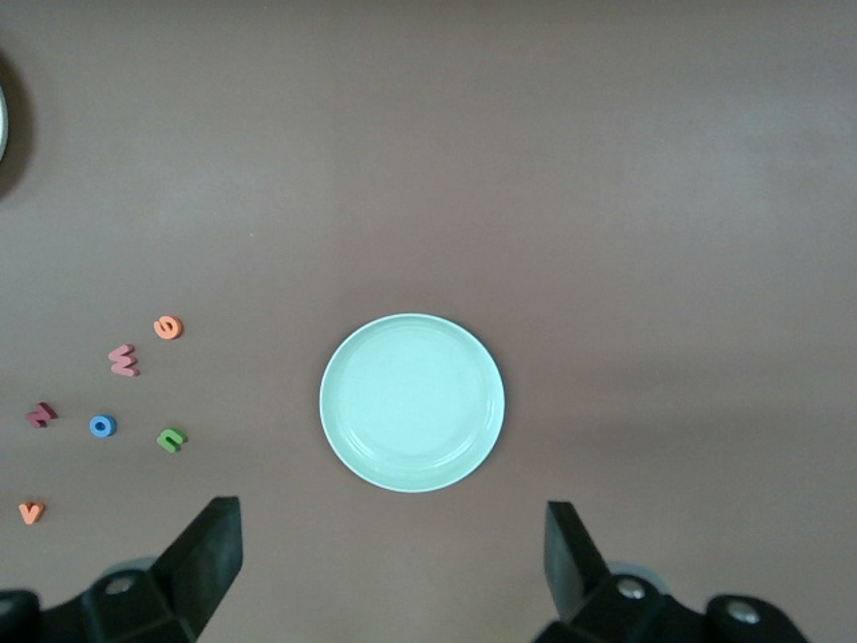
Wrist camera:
Measured only along the gripper's pointing direction, how far away from the fingertips is the blue plate at (411, 402) (centimeters)? Tell me briefly. Roughly 40.8 cm ahead of the tips.
